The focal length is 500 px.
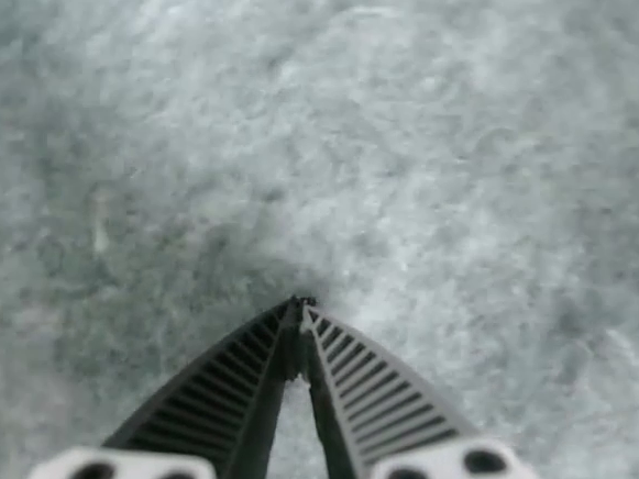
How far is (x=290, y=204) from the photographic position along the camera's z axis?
121 mm

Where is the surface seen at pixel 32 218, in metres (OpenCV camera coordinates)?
(-0.073, -0.005, 0.127)

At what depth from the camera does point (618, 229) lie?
0.111 metres

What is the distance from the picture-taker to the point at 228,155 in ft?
0.400

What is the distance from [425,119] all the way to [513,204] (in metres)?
0.029

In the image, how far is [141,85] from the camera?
122 millimetres

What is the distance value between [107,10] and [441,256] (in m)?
0.100

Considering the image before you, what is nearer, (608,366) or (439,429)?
(439,429)

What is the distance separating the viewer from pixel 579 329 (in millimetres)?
113

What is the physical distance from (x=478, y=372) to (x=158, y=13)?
115mm

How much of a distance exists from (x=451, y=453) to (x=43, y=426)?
0.358 ft

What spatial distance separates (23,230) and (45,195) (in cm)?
1.1

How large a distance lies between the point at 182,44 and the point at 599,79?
0.097 metres

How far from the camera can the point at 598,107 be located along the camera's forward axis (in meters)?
0.111

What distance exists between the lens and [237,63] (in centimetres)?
11.9

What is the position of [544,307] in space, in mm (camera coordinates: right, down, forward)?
(52, 16, 115)

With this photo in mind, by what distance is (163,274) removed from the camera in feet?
0.413

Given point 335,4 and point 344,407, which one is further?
point 335,4

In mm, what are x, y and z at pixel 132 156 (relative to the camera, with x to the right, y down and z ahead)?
(-46, -20, 123)

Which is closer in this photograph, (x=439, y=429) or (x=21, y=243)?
(x=439, y=429)

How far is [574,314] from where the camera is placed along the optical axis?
0.372 feet
